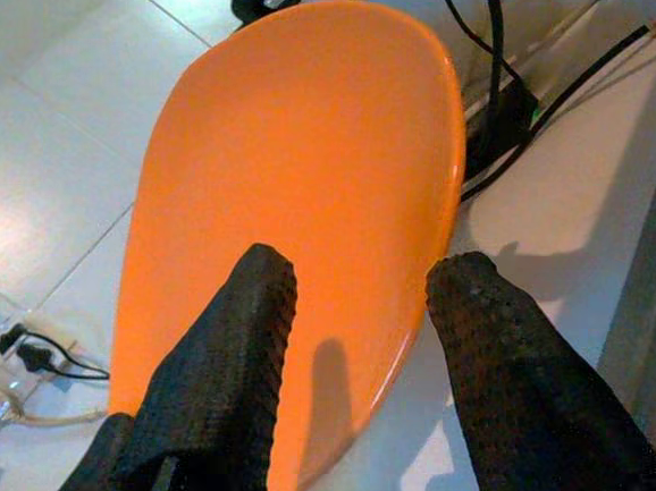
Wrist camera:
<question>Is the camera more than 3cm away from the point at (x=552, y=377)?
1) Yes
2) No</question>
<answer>1</answer>
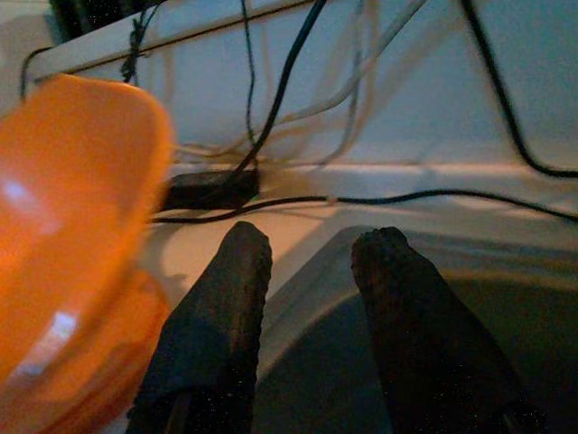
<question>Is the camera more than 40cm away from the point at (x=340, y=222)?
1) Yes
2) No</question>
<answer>2</answer>
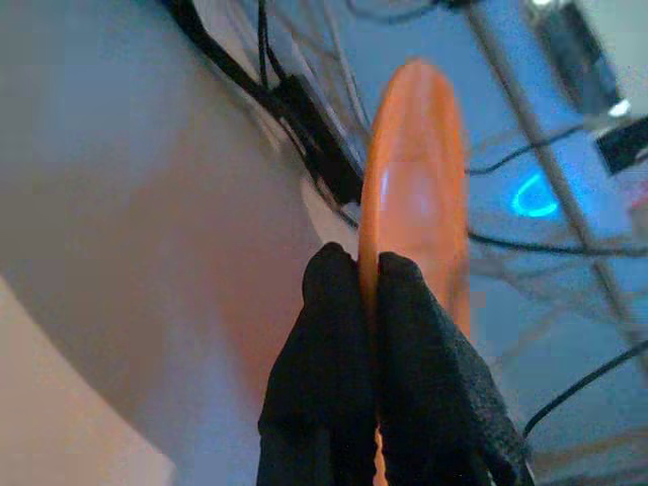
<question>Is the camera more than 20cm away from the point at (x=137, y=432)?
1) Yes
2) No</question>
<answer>2</answer>
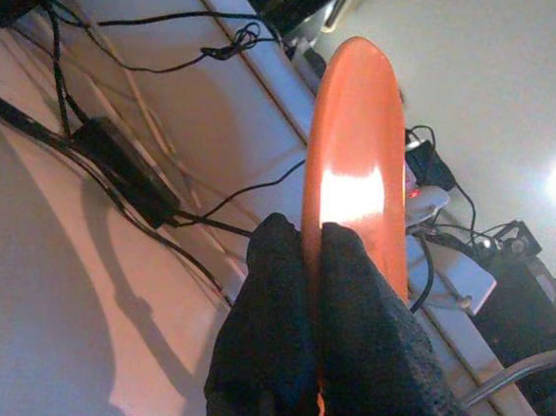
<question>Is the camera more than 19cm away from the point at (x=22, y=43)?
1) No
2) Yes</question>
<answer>2</answer>
